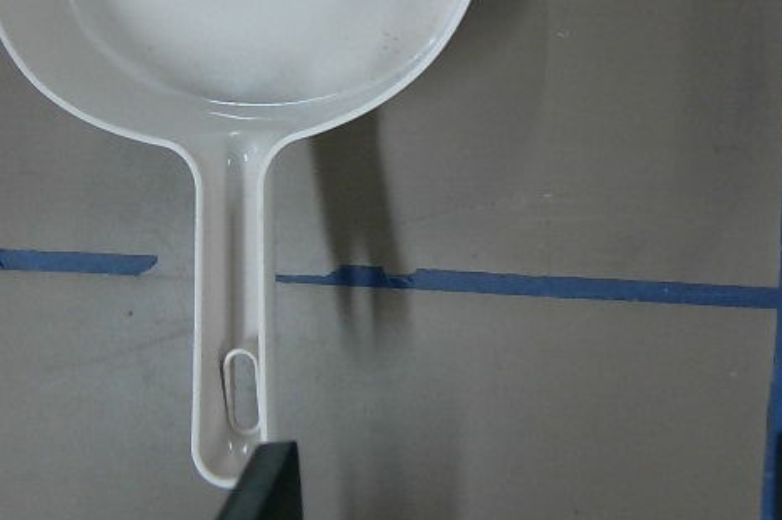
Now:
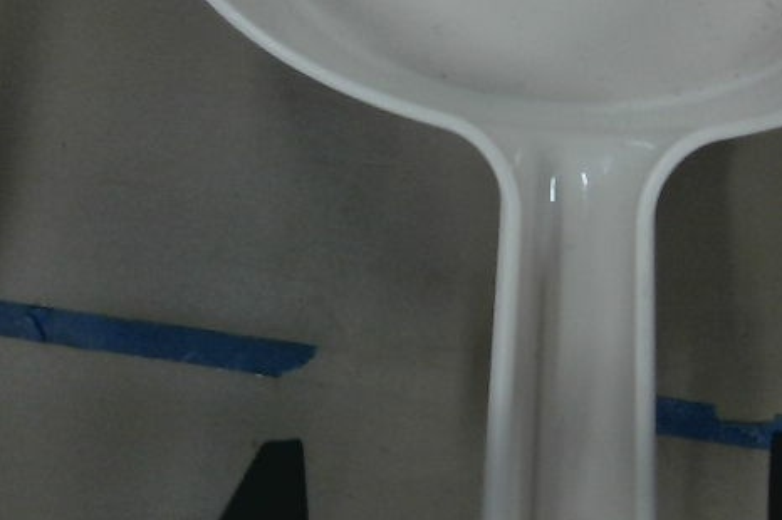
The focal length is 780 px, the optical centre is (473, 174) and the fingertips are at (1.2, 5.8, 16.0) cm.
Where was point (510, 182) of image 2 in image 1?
[197, 171]
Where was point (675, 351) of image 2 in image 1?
[357, 237]
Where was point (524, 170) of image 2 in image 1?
[213, 159]
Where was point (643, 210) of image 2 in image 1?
[260, 177]
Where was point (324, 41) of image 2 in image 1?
[131, 83]
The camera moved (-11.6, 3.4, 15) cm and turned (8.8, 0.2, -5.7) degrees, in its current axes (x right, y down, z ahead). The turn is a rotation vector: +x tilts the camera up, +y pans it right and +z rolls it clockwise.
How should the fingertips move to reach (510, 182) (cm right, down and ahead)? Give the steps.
Same point in image 1: (197, 171)
Lens distortion: small
Without the rotation = (197, 171) rotated by (-8.8, -0.2, 5.7) degrees = (187, 264)
Disparity in x = 187 − 510 = -323 px
Pixels from centre = 187 − 473 = -286 px
Depth = (focal length × move right − pixels from centre × move ahead) / disparity = (780 × (-11.6) − (-286) × 15) / (-323) = (-9048 − (-4290)) / (-323) = -4758 / (-323) = 14.7 cm
Right of the camera = (x − centre x) × depth / focal length = (510 − 473) × 14.7 / 780 = 0.7 cm
Down from the camera = (y − centre y) × depth / focal length = (182 − 174) × 14.7 / 780 = 0.2 cm
Offset = (right, down, depth) − fingertips = (0.7, 0.2, 14.7) − (1.2, 5.8, 16.0) = (-0.5, -5.6, -1.3) cm
Between the fingers? no
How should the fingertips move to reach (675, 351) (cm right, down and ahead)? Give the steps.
Same point in image 1: (357, 237)
Lens distortion: small
Without the rotation = (357, 237) rotated by (-8.8, -0.2, 5.7) degrees = (340, 348)
Disparity in x = 340 − 675 = -335 px
Pixels from centre = 340 − 473 = -133 px
Depth = (focal length × move right − pixels from centre × move ahead) / disparity = (780 × (-11.6) − (-133) × 15) / (-335) = (-9048 − (-1995)) / (-335) = -7053 / (-335) = 21.1 cm
Right of the camera = (x − centre x) × depth / focal length = (675 − 473) × 21.1 / 780 = 5.5 cm
Down from the camera = (y − centre y) × depth / focal length = (351 − 174) × 21.1 / 780 = 4.8 cm
Offset = (right, down, depth) − fingertips = (5.5, 4.8, 21.1) − (1.2, 5.8, 16.0) = (4.3, -1.0, 5.1) cm
Between the fingers? no
